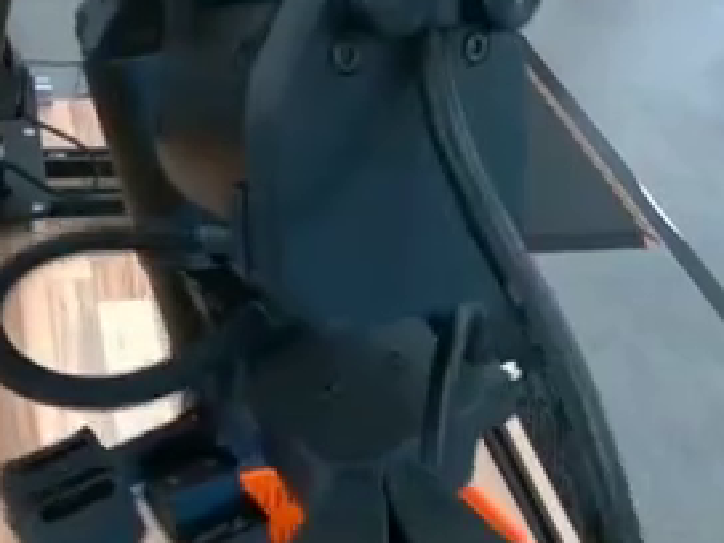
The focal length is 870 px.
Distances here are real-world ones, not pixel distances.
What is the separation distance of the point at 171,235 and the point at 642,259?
2.416 m

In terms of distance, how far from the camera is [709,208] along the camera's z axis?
2.790 meters

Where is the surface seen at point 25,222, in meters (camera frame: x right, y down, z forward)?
(-0.293, -0.043, 0.733)

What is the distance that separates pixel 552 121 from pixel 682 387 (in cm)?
114.4

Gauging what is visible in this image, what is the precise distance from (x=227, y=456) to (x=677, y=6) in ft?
13.252

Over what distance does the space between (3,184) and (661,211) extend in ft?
7.637

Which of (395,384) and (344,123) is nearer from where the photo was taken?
(344,123)

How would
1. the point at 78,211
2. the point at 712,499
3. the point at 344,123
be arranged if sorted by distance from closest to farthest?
the point at 344,123 < the point at 78,211 < the point at 712,499

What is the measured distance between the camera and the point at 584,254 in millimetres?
2460

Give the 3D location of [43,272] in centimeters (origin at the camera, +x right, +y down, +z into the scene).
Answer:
(-26.6, 0.1, 70.2)

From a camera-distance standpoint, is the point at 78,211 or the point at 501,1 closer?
the point at 501,1

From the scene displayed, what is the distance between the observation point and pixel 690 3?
3938 millimetres

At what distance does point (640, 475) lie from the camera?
1.881m

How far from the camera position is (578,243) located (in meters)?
2.490

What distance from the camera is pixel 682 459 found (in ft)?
6.399

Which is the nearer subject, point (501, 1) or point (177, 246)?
point (501, 1)

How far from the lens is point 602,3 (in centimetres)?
375.3

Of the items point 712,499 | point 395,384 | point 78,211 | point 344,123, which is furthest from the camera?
point 712,499

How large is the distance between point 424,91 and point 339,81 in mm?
17

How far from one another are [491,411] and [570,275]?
2.210 meters

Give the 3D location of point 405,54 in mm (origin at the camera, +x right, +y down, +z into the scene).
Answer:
(8, -39, 165)

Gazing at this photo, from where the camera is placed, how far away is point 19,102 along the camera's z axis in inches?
28.06

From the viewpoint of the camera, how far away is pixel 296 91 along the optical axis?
0.156 metres
